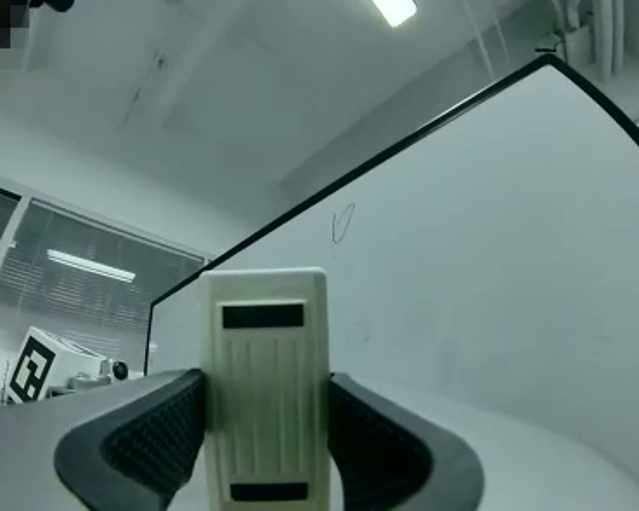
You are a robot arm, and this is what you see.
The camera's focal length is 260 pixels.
### Compute the depth of point (326, 442) in camera coordinates. (Unit: mm) Answer in a sentence.
It's 93 millimetres away.

### Compute the depth of point (490, 92) in camera coordinates. (Unit: mm) Answer in a sentence.
It's 339 millimetres away.

### Compute the depth of point (385, 232) in camera coordinates. (Unit: mm) Answer in a sentence.
It's 389 millimetres away.

### Compute the depth of point (220, 316) in camera coordinates. (Unit: mm) Answer in a sentence.
It's 99 millimetres away.

### Compute the depth of point (309, 181) in camera coordinates. (Unit: mm) Answer in a sentence.
It's 2845 millimetres away.

### Compute the depth of point (265, 309) in camera coordinates. (Unit: mm) Answer in a sentence.
It's 105 millimetres away.

### Estimate the true distance between point (326, 442) and point (338, 122). (Unit: mm) Answer in a sentence.
My estimate is 2757 millimetres.

